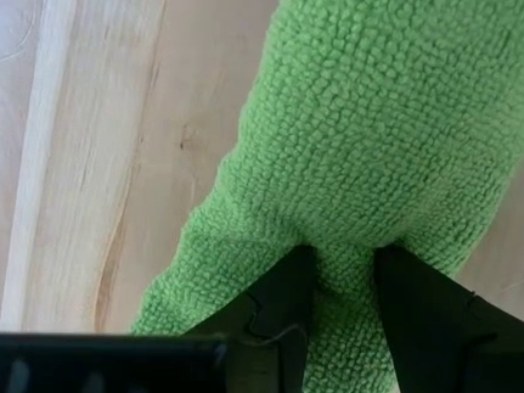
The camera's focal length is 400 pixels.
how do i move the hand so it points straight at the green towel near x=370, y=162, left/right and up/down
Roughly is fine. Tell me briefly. About 0 cm to the right and 3 cm up.
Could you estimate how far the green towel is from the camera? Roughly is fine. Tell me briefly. Roughly 9 cm from the viewpoint.
